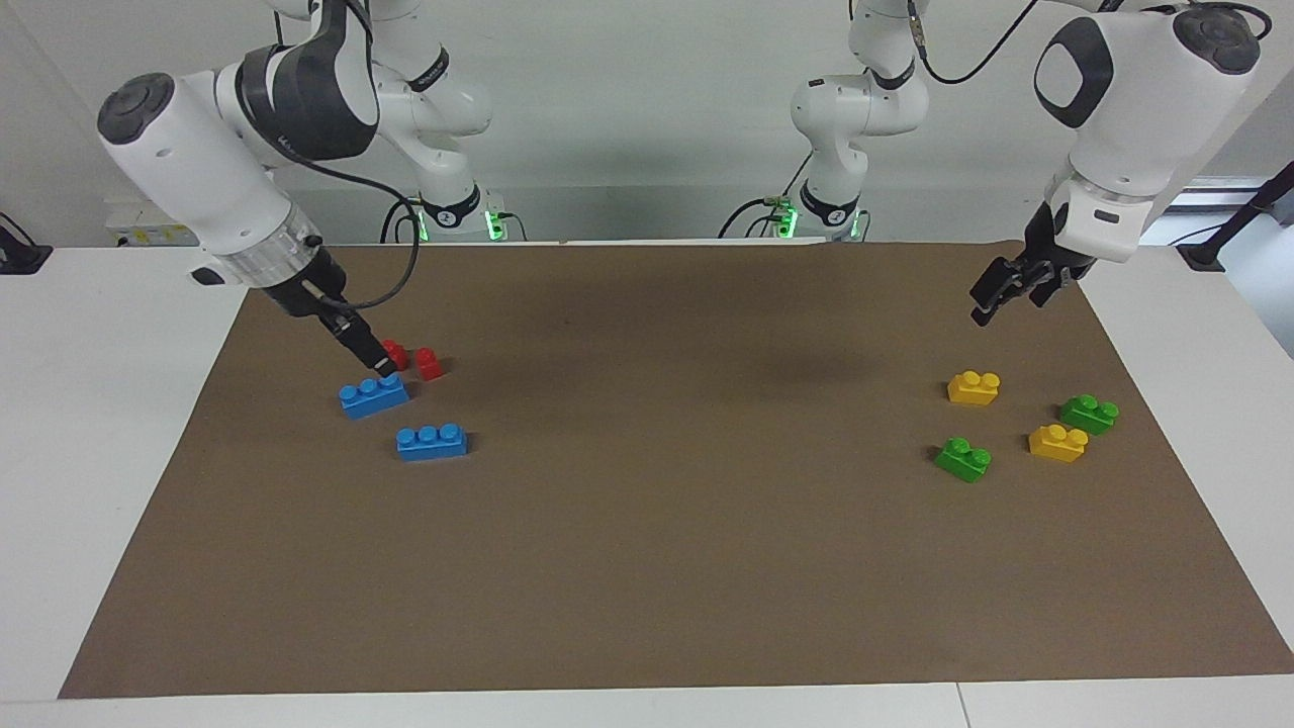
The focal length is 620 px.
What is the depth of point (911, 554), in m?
0.887
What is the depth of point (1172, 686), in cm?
80.2
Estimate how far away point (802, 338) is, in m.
1.115
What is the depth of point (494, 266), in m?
1.207
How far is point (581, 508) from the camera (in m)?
0.921
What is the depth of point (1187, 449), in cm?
100.5
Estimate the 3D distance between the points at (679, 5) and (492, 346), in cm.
97.0
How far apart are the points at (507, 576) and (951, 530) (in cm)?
64.3
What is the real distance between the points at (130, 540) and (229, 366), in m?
0.302
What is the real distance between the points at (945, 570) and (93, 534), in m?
1.210
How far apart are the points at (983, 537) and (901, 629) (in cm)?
19.6
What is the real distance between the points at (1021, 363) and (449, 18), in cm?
145.3
